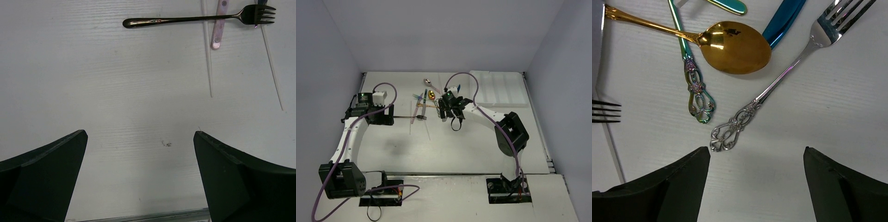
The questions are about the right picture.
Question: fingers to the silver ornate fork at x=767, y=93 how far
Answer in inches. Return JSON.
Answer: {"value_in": 2.6}

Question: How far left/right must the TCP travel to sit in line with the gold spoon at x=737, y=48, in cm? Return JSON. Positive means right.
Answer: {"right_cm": -1.5}

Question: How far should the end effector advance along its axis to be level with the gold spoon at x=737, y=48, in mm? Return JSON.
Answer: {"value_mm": 70}

